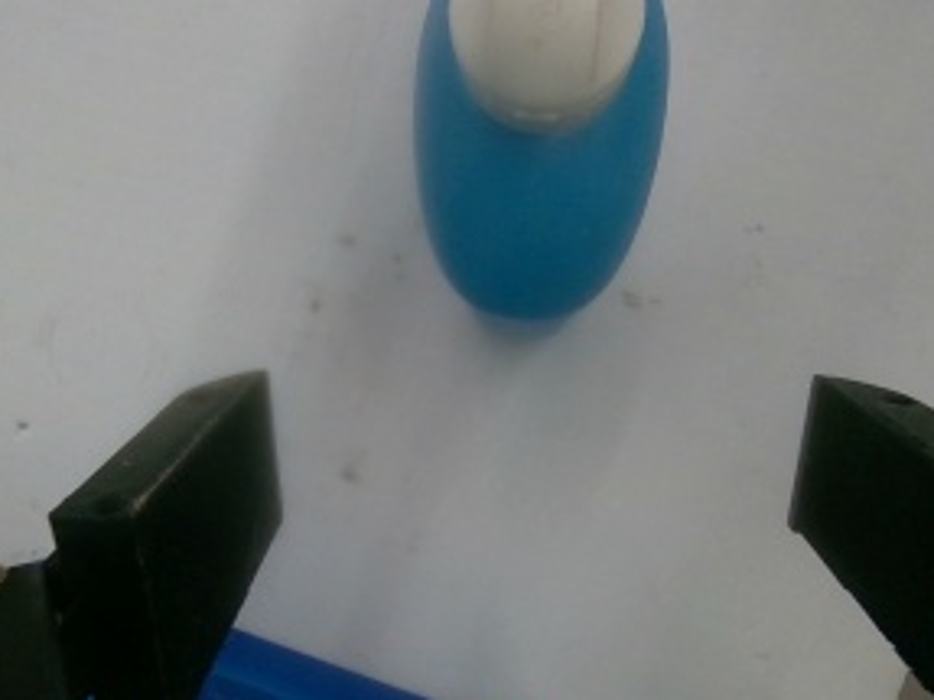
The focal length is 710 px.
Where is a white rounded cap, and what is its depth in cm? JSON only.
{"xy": [545, 50], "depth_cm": 11.3}
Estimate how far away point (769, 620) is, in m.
0.31
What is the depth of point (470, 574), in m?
0.31
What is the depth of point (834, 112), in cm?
29.2
